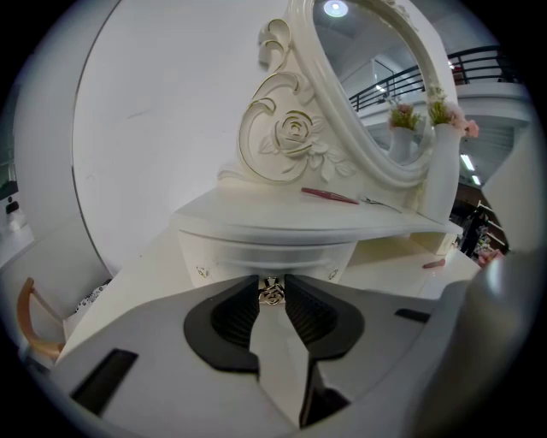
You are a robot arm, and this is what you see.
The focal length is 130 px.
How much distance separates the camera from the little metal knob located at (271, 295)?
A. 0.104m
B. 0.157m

A. 0.104m

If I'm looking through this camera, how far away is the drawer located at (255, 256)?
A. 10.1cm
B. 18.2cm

A. 10.1cm

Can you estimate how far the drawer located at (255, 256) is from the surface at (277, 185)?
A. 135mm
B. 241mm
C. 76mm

A. 135mm

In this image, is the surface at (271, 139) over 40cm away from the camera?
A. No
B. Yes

A. No

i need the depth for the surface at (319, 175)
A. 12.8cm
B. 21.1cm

B. 21.1cm

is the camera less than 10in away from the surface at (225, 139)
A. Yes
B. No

A. Yes

